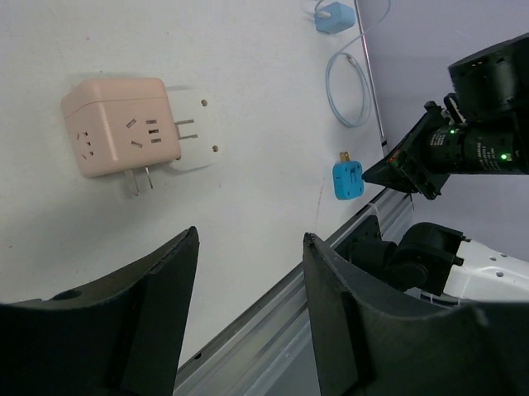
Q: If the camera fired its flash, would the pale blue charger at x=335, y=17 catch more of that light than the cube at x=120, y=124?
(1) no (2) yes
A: 1
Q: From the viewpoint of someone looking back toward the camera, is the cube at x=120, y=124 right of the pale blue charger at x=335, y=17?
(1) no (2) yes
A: 2
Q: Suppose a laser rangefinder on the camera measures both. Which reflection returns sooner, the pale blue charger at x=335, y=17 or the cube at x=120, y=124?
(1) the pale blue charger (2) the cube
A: 2
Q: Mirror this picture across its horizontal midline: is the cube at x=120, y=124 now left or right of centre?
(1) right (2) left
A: 2
